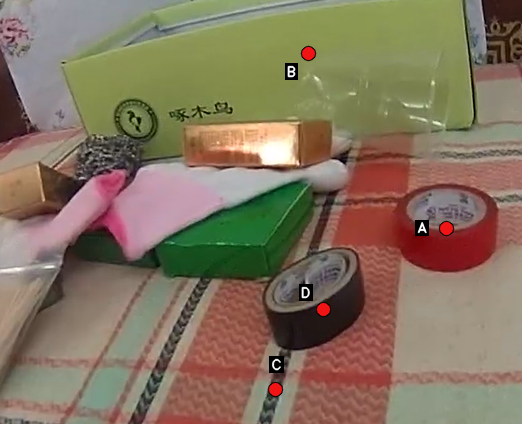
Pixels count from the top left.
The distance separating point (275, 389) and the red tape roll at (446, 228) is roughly 10.0 centimeters.
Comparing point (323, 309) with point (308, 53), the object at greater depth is point (308, 53).
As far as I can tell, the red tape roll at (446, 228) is 23.8 centimeters from the camera.
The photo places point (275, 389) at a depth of 20.2 centimeters.
